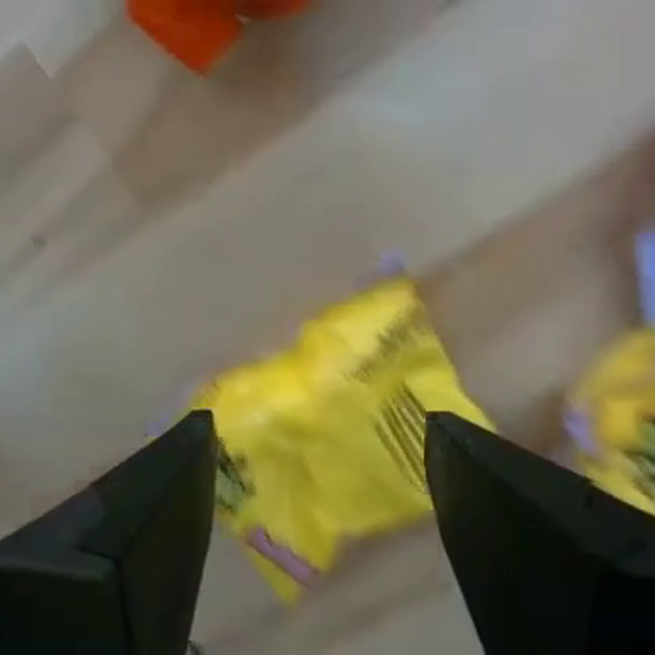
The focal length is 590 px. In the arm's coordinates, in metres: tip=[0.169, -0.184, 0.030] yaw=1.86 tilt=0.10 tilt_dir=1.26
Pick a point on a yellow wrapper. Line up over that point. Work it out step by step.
Yellow wrapper: at (328, 457)
Going straight down, the gripper lands at: (305, 372)
Error right in the image: about 0.006 m
Error up in the image: about -0.022 m
Image right, in the arm's axes = (cos(yaw), sin(yaw)) = (cos(1.86), sin(1.86)) = (-0.285, 0.958)
Image up, in the arm's axes = (-sin(yaw), cos(yaw)) = (-0.958, -0.285)
Move = error right * image right + error up * image up = 0.006 * (-0.285, 0.958) + (-0.022) * (-0.958, -0.285) = (0.019, 0.012) m
New position = tip + move = (0.169, -0.184) + (0.019, 0.012) = (0.188, -0.172) m
Length of the move = sqrt(0.019^2 + 0.012^2) = 0.022 m
Already lined up (within 0.02 m)? 0.022 >= 0.02, so no
